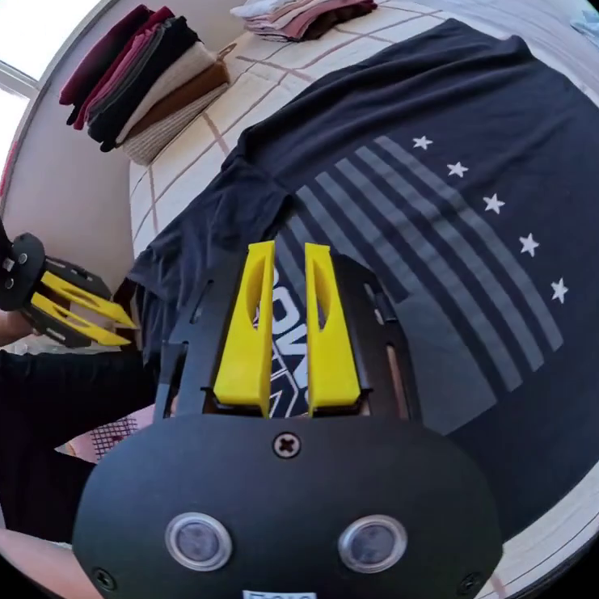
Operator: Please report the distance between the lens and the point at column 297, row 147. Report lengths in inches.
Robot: 9 in
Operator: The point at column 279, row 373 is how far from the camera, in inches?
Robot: 8 in
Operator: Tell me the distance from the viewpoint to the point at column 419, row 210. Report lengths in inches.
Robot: 7 in
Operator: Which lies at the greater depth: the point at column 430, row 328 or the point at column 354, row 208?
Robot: the point at column 354, row 208
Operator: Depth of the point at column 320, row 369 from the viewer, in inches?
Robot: 3 in
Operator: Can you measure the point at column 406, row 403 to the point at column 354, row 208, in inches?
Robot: 7 in
